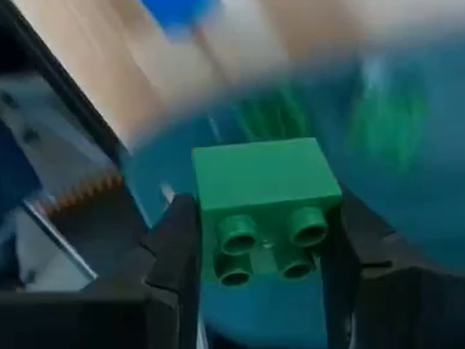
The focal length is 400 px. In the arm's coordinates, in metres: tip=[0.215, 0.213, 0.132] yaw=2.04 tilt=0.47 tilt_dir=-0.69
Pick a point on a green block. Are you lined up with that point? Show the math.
Green block: at (265, 213)
Going straight down, the gripper lands at: (234, 212)
Gap right in the picture ≈ 0.012 m
Gap up in the picture ≈ 0.014 m
Picture right, in the arm's axes = (cos(yaw), sin(yaw)) = (cos(2.04), sin(2.04)) = (-0.452, 0.892)
Picture up, in the arm's axes = (-sin(yaw), cos(yaw)) = (-0.892, -0.452)
Move = gap right × picture right + gap up × picture up = 0.012 × (-0.452, 0.892) + 0.014 × (-0.892, -0.452) = (-0.018, 0.004) m
Target = tip + move = (0.215, 0.213) + (-0.018, 0.004) = (0.197, 0.217) m
Length of the move = √((-0.018)² + 0.004²) = 0.018 m
Lined up (within 0.02 m)? 0.018 < 0.02, so yes
